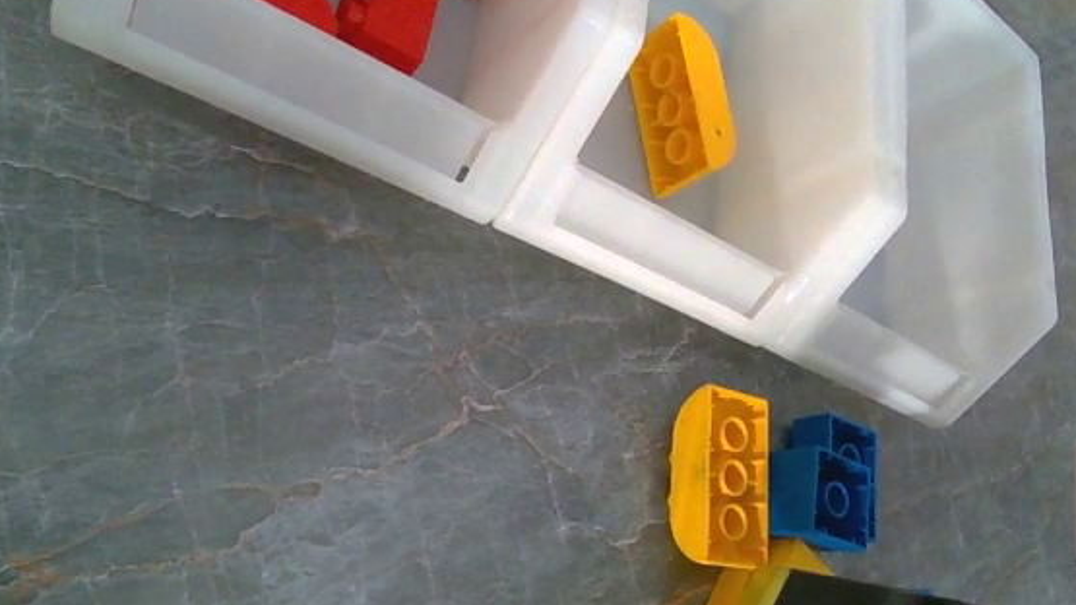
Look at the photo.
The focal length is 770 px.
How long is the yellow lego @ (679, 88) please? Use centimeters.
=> 6.4 cm
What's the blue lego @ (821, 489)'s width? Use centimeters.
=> 4.0 cm
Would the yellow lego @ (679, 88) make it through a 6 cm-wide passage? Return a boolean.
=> True
